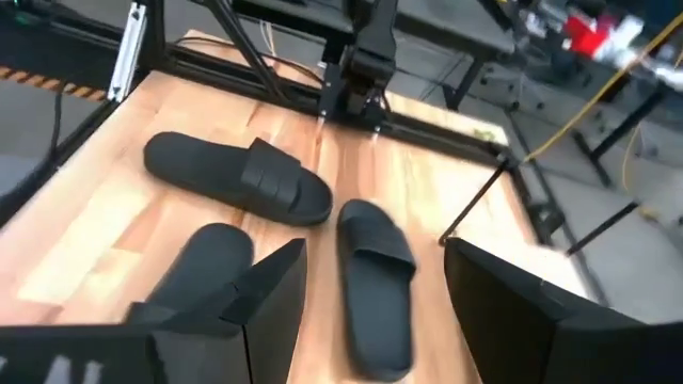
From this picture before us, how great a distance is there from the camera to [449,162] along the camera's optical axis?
0.704 m

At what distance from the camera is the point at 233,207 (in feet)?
1.526

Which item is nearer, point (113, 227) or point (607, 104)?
point (113, 227)

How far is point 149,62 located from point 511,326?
70.1cm

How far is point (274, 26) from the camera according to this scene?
2.848 feet

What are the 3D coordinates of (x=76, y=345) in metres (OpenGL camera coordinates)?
(-0.027, -0.015, -0.034)

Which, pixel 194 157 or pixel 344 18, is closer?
pixel 194 157

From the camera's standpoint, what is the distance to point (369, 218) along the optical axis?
468 mm

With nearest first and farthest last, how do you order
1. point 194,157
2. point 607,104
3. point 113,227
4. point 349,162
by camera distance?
point 113,227
point 194,157
point 349,162
point 607,104

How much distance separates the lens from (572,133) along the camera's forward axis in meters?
3.294

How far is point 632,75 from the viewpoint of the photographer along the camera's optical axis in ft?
7.533

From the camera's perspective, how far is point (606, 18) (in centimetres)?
217.0

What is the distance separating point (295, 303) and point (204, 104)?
584 mm

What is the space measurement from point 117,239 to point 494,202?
60.5 cm

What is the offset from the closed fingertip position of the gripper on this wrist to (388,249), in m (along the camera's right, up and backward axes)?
(0.039, -0.050, -0.311)

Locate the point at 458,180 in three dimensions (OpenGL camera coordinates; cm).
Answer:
(21.4, 2.4, -67.0)

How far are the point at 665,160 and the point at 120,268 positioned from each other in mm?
4591

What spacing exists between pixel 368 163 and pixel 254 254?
0.293 m

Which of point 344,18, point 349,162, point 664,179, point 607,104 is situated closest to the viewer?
point 349,162

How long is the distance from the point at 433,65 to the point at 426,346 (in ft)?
10.505

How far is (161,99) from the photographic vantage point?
0.566 metres

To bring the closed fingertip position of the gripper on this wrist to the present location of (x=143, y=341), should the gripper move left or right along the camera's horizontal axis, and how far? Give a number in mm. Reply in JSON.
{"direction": "left", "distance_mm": 31}

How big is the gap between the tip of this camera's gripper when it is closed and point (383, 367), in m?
0.294

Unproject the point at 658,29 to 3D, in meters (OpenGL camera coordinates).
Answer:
(2.182, 1.150, -2.411)

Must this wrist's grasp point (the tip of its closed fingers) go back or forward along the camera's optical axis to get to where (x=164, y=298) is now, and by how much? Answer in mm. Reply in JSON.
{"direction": "forward", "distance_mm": 214}

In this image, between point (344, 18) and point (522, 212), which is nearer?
point (522, 212)

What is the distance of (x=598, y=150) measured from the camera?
3.130 meters
